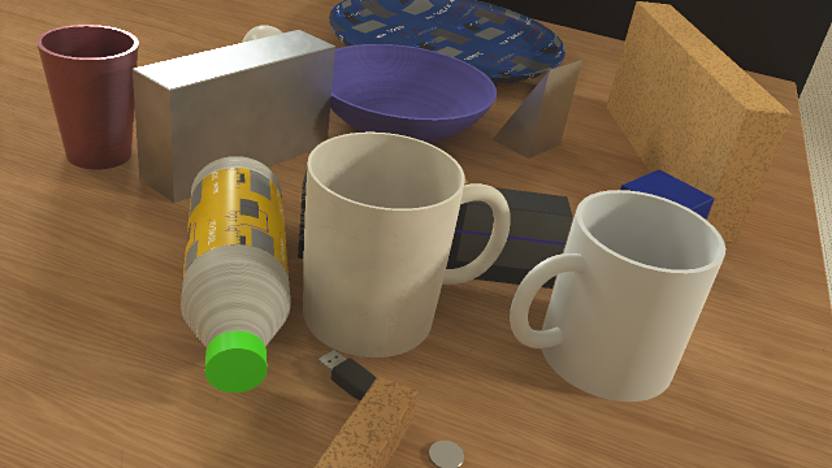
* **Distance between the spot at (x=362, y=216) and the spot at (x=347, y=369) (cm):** 8.9
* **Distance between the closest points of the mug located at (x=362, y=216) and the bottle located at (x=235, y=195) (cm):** 0.9
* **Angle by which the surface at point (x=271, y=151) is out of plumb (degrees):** 0
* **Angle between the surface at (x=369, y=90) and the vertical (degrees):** 53
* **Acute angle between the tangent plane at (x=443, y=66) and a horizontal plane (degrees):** 62
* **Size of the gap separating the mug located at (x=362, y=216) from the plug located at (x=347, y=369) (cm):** 0.7
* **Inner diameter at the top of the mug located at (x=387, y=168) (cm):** 8.3
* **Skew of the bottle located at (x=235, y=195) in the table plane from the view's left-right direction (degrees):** 79
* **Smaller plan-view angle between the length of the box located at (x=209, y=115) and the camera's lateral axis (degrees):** 50
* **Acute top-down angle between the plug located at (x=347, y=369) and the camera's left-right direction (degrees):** 42
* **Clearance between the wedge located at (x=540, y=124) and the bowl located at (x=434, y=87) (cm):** 2.1
